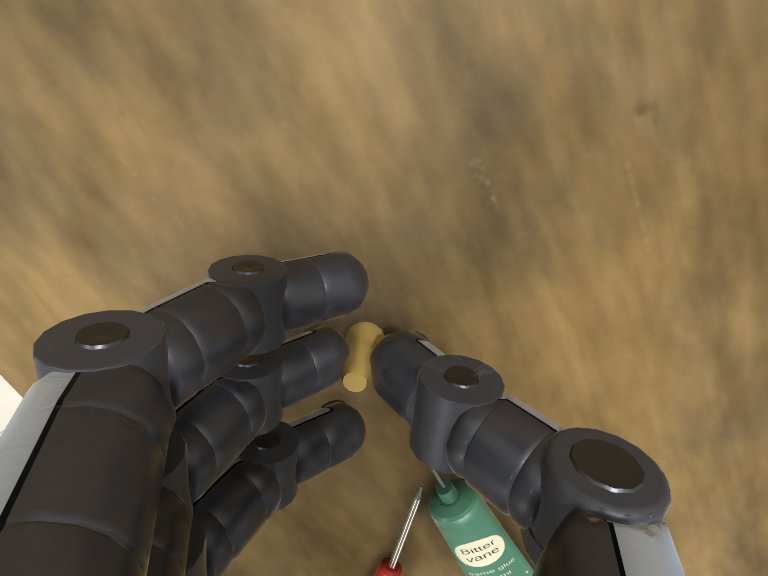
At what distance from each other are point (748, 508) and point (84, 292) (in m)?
0.24

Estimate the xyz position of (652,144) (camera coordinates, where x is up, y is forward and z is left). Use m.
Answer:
(0.037, 0.130, -0.070)

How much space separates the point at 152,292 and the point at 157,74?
0.06 metres

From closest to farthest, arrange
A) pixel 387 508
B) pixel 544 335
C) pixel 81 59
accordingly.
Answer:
pixel 81 59
pixel 544 335
pixel 387 508

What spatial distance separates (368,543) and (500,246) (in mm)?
125

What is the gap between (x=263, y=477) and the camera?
114 millimetres

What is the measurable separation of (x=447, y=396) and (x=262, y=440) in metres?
0.05

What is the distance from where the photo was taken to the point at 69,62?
0.12 meters

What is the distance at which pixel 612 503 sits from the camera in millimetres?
81

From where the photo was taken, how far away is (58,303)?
5.57 inches

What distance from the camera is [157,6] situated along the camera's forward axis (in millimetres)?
112

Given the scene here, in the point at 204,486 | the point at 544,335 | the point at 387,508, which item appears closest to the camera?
the point at 204,486

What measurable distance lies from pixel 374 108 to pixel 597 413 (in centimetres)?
12.2

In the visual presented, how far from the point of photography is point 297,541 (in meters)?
0.19

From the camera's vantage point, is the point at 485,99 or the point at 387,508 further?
the point at 387,508

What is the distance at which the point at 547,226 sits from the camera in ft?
0.45

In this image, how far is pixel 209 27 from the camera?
114mm

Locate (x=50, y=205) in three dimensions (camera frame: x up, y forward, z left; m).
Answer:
(0.021, 0.130, 0.087)

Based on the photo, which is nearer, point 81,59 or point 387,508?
point 81,59

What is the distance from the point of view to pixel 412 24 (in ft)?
0.38

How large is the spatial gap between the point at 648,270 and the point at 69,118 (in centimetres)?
16.0

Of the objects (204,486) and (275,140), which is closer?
(204,486)

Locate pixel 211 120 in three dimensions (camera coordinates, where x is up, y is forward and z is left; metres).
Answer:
(0.041, 0.123, 0.042)
